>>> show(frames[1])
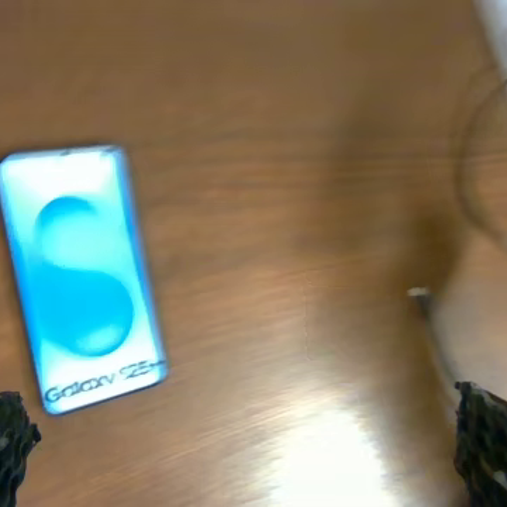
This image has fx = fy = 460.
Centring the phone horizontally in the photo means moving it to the right.
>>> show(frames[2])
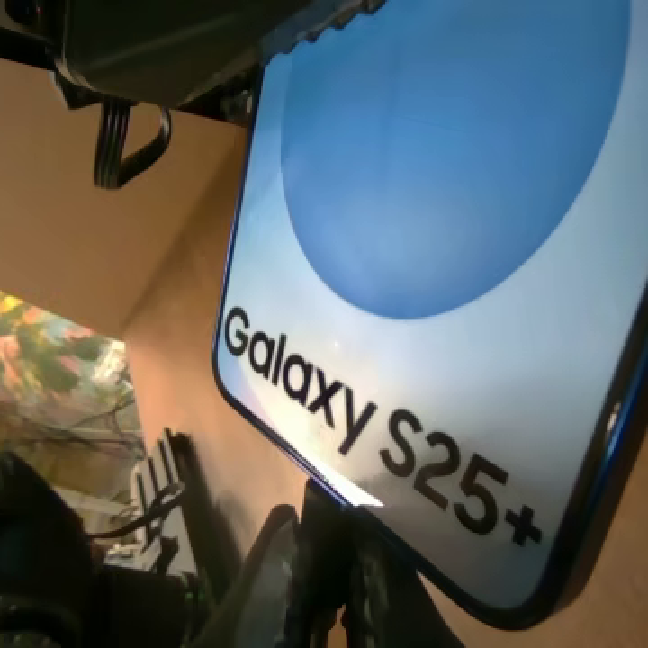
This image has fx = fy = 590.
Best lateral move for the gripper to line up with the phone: right.
